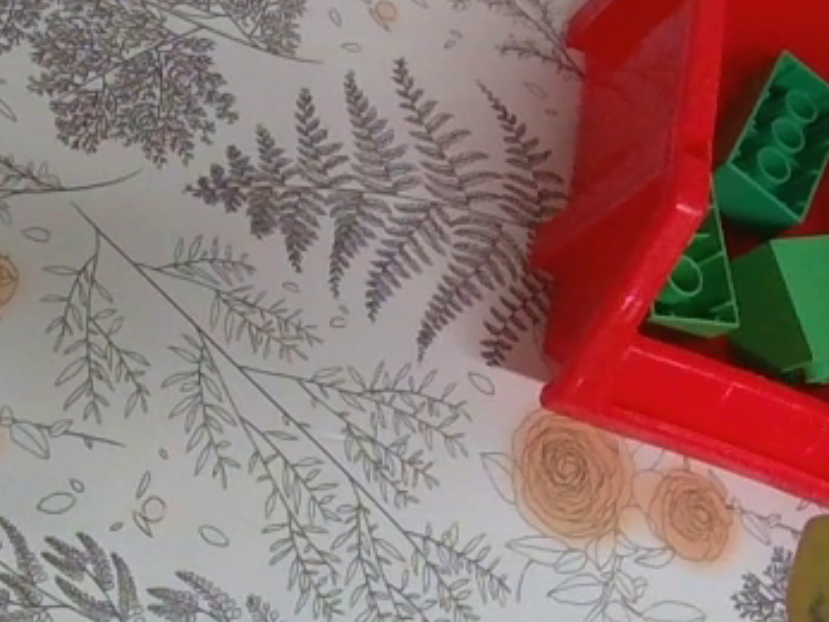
Prompt: To tow the green lego located at 811,324 toward the nearer side edge of the picture, do you pull it right?
Response: yes

Prompt: As a diptych made by cutting this image in two, which panel shows the green lego located at 811,324, right or left?
Response: right

